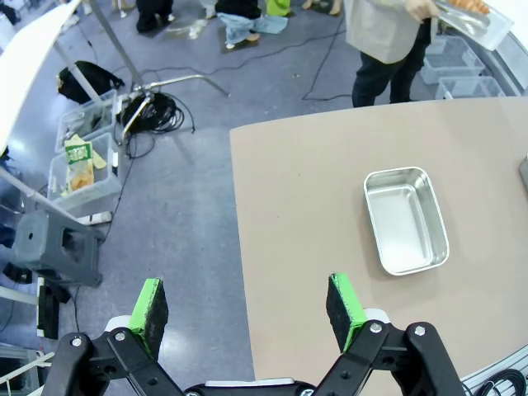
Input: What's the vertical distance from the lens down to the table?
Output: It's 51.9 centimeters up.
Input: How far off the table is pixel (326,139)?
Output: It's 0.0 centimeters up.
